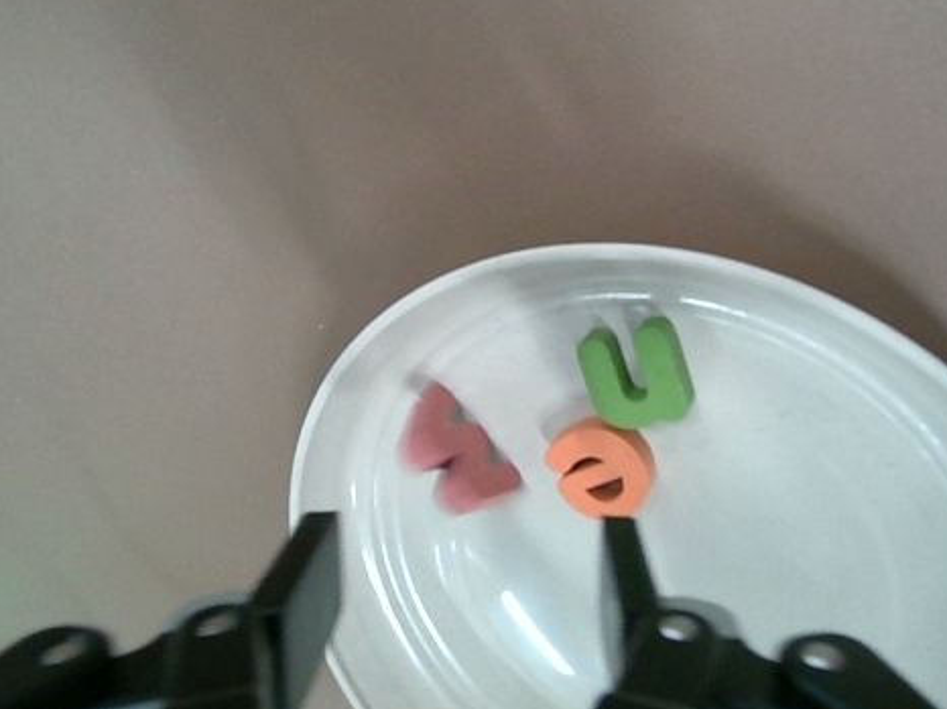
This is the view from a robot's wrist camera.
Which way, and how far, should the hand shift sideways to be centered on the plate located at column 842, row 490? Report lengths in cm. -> Maybe 8.3 cm to the right.
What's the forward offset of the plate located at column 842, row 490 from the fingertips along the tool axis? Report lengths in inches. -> Around 0.6 in to go.
